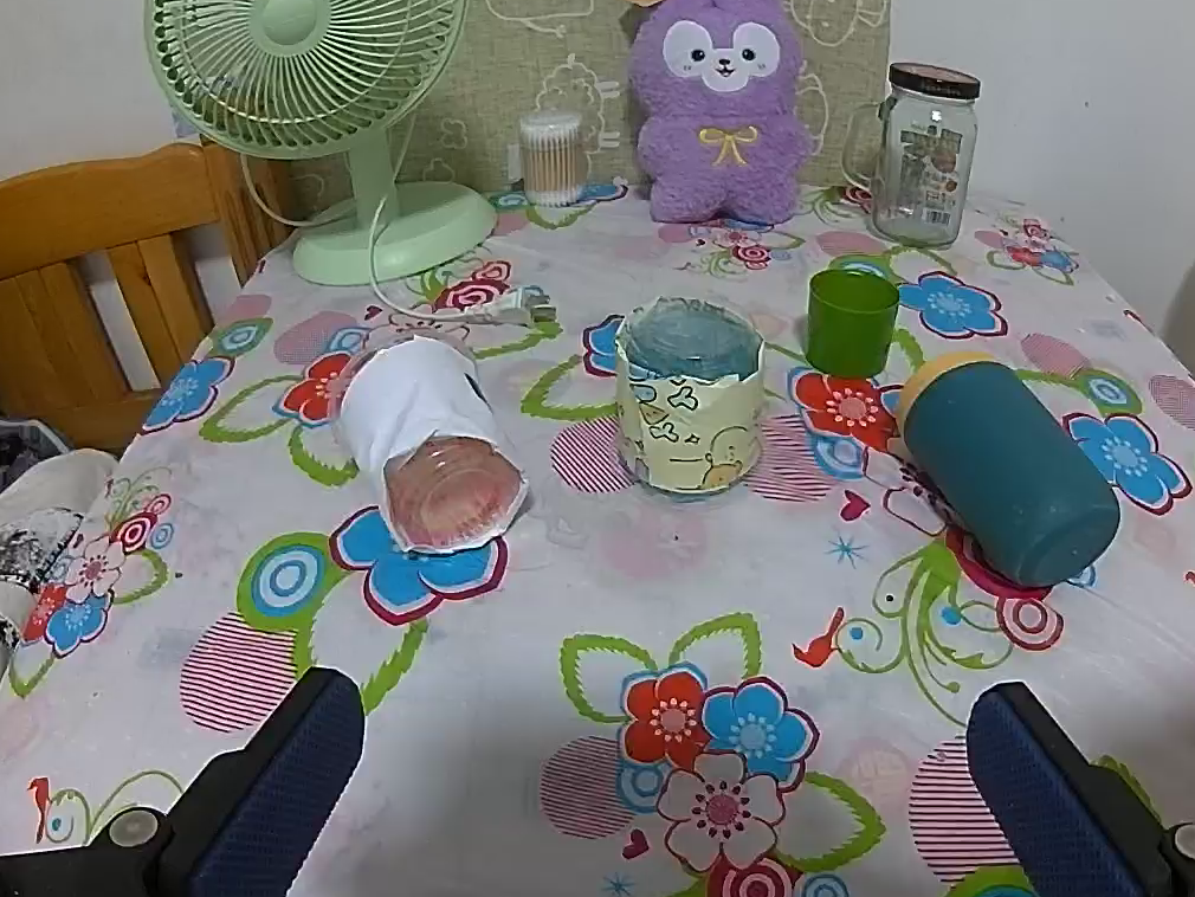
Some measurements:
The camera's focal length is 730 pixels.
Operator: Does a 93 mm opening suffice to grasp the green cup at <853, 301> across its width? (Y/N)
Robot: Y
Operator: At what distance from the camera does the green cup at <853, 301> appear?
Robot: approximately 406 mm
